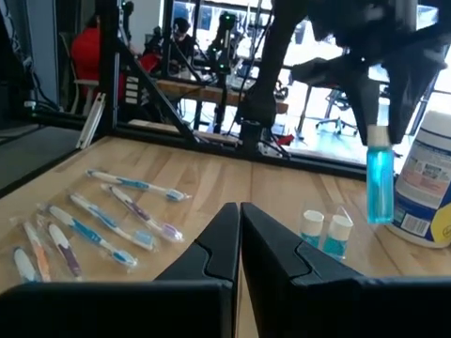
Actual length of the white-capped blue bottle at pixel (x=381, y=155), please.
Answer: Around 8.8 cm
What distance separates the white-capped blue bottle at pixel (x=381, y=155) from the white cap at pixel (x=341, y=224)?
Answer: Around 8.8 cm
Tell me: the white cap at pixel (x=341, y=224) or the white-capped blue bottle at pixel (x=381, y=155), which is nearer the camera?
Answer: The white-capped blue bottle
